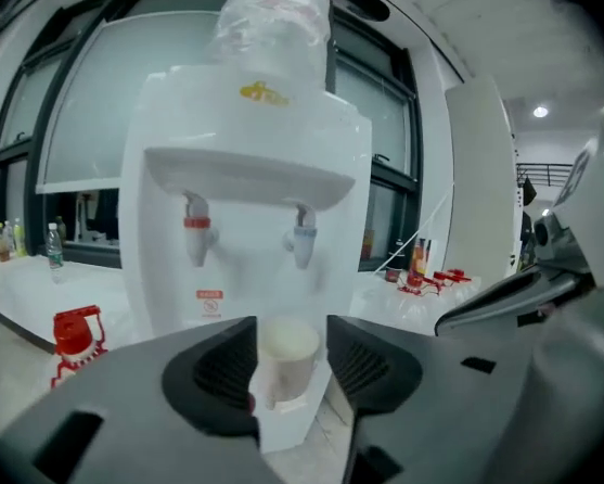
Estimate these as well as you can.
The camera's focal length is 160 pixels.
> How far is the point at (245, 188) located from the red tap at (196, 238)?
Best guess: 0.076m.
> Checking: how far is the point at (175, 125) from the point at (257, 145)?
I'd say 0.085m.
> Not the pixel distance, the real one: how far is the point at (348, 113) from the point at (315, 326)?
Around 0.299m, point to point.
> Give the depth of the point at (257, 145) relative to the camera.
Looks like 0.142m.
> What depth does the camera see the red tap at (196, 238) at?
It's 0.126m away.
